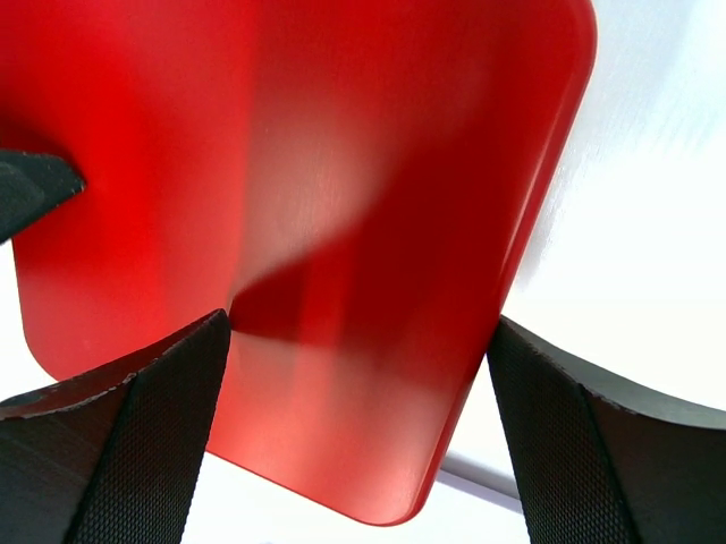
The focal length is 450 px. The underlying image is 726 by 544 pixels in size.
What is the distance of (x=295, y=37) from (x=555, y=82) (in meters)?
0.063

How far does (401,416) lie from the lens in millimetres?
138

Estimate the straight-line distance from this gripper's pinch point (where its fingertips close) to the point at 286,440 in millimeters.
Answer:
48

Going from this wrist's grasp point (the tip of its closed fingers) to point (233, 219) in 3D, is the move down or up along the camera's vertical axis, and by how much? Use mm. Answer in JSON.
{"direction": "up", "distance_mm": 34}

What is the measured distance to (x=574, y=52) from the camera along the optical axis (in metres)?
0.095

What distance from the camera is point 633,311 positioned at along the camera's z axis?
170 millimetres

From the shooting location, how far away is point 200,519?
1.006 feet

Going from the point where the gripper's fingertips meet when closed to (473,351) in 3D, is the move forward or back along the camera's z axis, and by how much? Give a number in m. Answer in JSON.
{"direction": "back", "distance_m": 0.025}

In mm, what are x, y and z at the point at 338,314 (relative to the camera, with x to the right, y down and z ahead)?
(-8, 13, 133)

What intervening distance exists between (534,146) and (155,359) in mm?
101

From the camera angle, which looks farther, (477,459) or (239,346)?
(477,459)

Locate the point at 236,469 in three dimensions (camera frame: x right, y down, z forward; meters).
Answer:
(-0.080, 0.124, 0.276)

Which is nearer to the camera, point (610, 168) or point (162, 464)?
point (162, 464)

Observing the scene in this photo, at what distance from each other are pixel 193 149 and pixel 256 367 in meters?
0.072

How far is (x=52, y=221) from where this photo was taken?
157mm

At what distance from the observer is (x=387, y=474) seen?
0.147 meters

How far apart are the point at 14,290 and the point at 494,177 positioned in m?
0.315

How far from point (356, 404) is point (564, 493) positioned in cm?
6.5

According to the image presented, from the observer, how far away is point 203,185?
0.433 feet

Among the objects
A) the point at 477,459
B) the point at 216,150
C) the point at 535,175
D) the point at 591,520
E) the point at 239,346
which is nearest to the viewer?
the point at 591,520

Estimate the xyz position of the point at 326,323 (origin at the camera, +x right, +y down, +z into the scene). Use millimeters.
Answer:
(-12, 16, 135)

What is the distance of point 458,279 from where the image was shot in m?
0.119

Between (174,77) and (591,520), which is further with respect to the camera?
(174,77)

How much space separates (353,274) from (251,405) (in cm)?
6.4

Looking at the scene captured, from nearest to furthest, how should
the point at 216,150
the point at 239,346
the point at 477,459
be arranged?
1. the point at 216,150
2. the point at 239,346
3. the point at 477,459

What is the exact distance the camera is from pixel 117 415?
8.4cm

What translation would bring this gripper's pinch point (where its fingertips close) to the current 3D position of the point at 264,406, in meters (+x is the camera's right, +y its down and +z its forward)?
(-0.031, 0.028, 0.002)
